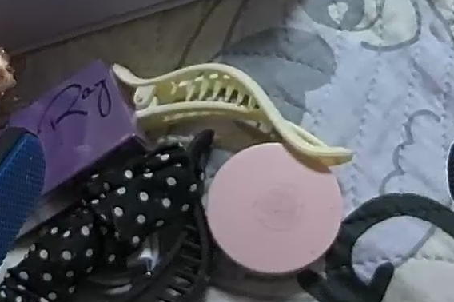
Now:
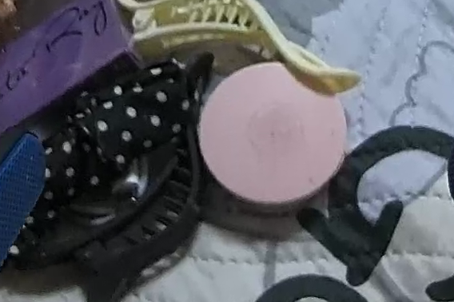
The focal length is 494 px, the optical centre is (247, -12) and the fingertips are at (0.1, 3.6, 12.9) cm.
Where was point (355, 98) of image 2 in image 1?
[347, 169]
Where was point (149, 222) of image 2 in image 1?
[161, 290]
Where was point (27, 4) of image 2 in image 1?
[24, 72]
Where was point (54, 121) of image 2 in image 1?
[66, 198]
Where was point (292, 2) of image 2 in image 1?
[286, 75]
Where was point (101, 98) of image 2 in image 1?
[114, 183]
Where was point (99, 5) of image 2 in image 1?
[101, 85]
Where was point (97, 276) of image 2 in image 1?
out of view
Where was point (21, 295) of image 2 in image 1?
out of view
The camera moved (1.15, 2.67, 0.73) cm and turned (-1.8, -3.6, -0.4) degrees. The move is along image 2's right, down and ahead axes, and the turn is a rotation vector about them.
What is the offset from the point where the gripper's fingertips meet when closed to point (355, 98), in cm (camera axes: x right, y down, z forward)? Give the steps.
In image 1: (347, 169)
Lens distortion: too large to triangulate
Depth: about 18.3 cm
Right of the camera: about 4.1 cm
Down from the camera: about 4.2 cm
From the fingertips = (right, down, depth) - fingertips = (4.1, 4.2, 18.3) - (0.1, 3.6, 12.9) = (4.0, 0.6, 5.4) cm
If I closed now, would that point be between the fingertips? no
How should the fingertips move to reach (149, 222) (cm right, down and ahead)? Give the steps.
In image 1: (161, 290)
Lens distortion: too large to triangulate
Depth: about 14.9 cm
Right of the camera: about -3.3 cm
Down from the camera: about 7.8 cm
From the fingertips = (right, down, depth) - fingertips = (-3.3, 7.8, 14.9) - (0.1, 3.6, 12.9) = (-3.4, 4.2, 2.0) cm
If I closed now, would that point be between the fingertips? no
